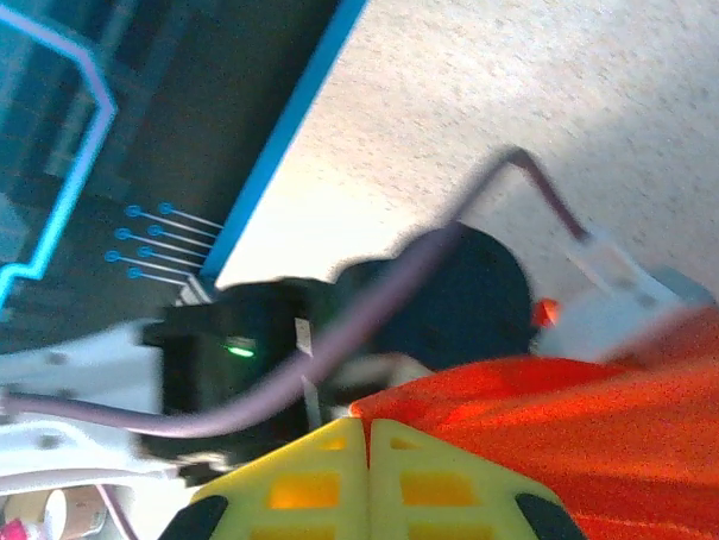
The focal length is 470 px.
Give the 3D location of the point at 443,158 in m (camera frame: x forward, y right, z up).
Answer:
(0.482, 0.087, 0.115)

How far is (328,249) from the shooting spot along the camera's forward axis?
56.0cm

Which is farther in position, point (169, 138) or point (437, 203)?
point (169, 138)

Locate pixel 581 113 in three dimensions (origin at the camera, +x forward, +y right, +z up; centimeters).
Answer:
(40.0, 19.3, 13.6)

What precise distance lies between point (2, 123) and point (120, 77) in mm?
133

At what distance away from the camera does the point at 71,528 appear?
0.729 meters

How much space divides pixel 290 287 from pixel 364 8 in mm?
527

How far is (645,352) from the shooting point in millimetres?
205

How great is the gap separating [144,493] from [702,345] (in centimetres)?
72.6

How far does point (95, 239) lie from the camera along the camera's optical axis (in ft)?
2.060

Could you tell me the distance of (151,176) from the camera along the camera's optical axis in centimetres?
63.3

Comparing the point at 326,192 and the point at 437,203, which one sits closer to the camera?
the point at 437,203

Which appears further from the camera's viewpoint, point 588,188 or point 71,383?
point 588,188

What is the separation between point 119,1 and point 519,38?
43.6 cm

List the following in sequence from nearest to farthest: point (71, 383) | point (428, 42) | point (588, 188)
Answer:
1. point (71, 383)
2. point (588, 188)
3. point (428, 42)

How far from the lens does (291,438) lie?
202mm

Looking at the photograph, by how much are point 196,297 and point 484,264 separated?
2.077ft

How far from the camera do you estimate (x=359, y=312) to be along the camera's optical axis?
0.150m

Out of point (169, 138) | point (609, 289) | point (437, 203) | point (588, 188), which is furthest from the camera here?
point (169, 138)

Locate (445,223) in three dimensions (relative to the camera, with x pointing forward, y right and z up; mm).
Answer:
(169, 31, 17)

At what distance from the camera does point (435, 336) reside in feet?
0.504

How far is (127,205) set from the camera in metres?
0.632

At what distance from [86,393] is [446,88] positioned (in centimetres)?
44.4
